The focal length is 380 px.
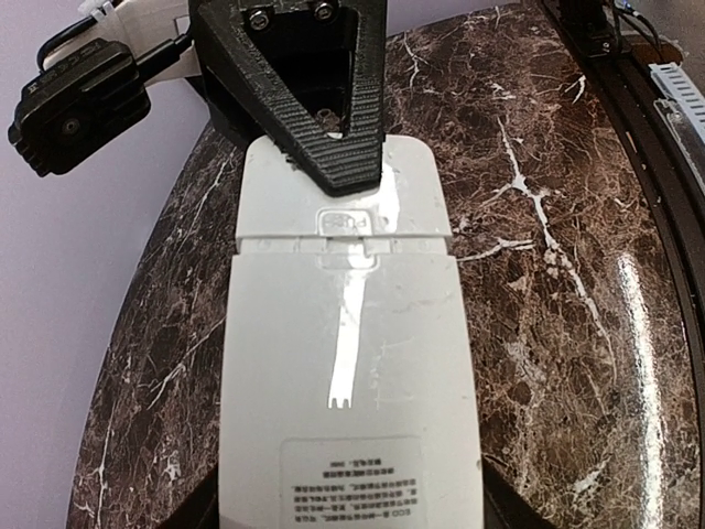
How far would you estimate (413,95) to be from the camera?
461mm

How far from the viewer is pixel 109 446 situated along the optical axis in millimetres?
400

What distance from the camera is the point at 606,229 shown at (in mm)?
251

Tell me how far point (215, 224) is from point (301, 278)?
0.476 m

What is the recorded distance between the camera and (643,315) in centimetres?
20.7

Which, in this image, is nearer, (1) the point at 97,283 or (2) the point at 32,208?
(2) the point at 32,208

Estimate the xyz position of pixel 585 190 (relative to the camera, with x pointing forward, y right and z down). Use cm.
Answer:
(27.7, 21.0, -6.6)

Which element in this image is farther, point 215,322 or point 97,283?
point 97,283

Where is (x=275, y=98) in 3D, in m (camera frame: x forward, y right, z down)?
(0.092, -0.018, -0.044)

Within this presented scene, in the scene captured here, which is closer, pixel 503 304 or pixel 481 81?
pixel 503 304

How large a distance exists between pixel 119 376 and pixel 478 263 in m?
0.489

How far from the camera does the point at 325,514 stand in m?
0.062

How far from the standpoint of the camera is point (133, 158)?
63.9 centimetres

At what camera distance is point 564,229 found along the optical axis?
0.272 meters

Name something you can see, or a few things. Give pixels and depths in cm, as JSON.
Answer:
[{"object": "printed label", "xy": [353, 479], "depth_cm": 6.5}, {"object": "short end cover", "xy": [419, 200], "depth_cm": 9.3}]

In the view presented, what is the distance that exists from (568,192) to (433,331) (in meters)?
0.283

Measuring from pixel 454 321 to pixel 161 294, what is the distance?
512 millimetres

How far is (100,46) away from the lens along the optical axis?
0.103 m
